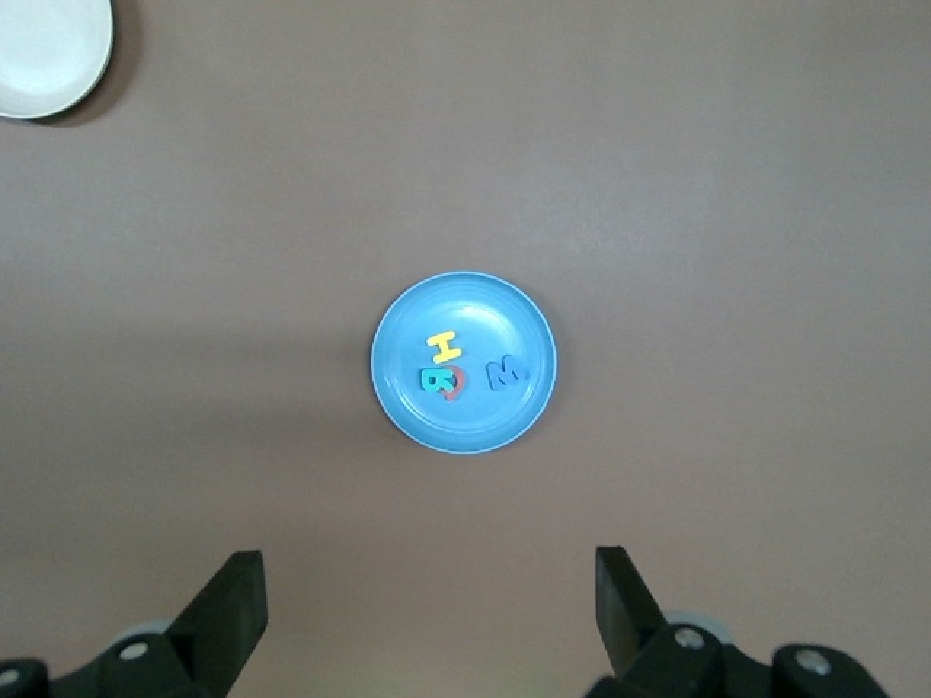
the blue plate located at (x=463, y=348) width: 19.8 cm
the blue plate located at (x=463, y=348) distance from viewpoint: 61.5 cm
